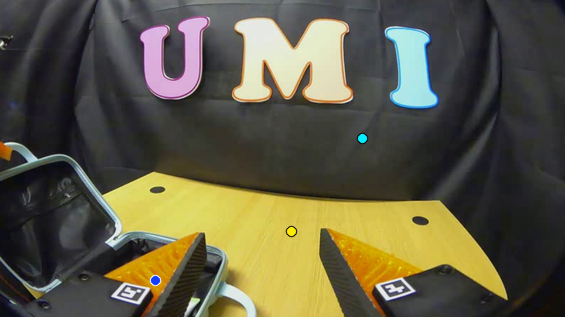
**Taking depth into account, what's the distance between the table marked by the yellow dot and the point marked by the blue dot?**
roughly 0.492 m

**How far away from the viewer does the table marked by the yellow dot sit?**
About 0.544 m.

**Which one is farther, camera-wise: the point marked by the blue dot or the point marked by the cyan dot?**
I'd go with the point marked by the cyan dot.

